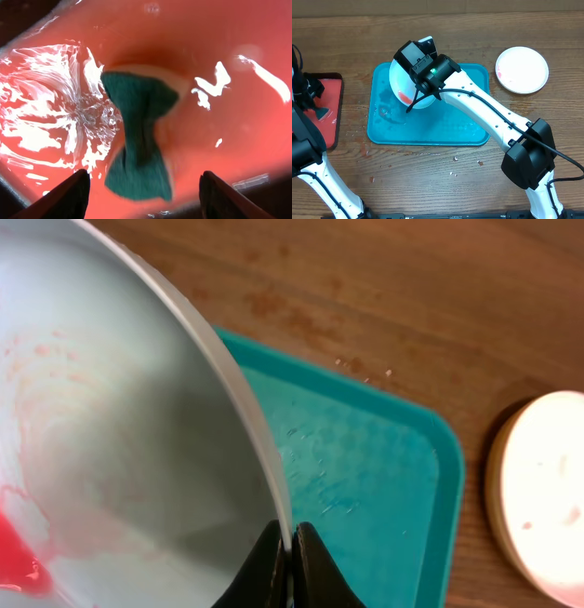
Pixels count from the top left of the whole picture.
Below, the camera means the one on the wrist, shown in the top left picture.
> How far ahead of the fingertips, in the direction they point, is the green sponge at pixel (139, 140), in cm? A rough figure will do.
3 centimeters
